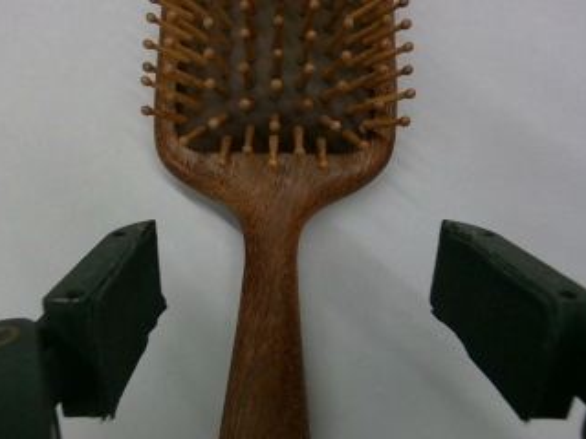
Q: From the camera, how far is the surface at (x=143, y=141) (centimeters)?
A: Approximately 14.5 centimeters.
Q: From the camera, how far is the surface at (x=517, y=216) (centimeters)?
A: Approximately 15.0 centimeters.
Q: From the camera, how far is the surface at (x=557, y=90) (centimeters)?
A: Approximately 15.8 centimeters.
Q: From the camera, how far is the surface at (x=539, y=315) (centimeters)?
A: Approximately 6.7 centimeters.
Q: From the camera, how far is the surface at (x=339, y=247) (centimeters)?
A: Approximately 14.4 centimeters.
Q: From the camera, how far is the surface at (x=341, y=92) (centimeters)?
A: Approximately 13.1 centimeters.
